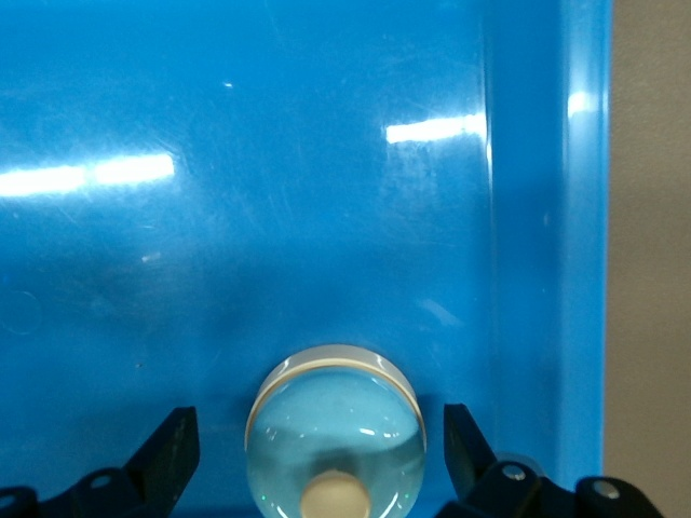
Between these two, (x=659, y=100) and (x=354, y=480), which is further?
(x=659, y=100)

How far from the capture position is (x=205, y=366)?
155mm

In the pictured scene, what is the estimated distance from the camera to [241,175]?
0.476 ft

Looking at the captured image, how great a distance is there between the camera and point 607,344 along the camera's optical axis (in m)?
0.159

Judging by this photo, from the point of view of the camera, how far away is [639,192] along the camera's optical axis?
0.494 feet

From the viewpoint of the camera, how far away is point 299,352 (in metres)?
0.154

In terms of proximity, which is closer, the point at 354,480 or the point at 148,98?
the point at 354,480

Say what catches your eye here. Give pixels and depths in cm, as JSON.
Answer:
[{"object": "pale blue domed bell", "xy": [335, 431], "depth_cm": 12.6}]

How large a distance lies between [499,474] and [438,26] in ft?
0.445

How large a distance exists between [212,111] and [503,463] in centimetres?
14.0

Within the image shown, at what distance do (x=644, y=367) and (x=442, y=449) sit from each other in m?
0.084

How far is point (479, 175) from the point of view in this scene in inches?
5.69

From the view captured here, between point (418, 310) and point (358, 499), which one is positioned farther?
point (418, 310)

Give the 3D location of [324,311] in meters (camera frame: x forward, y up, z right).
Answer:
(0.153, -0.019, -0.009)

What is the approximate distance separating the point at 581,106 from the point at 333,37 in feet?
0.263

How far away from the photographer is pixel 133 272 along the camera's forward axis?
150mm

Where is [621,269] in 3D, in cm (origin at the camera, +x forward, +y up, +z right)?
(15.4, -0.3, 10.2)

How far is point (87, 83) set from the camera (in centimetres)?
14.0
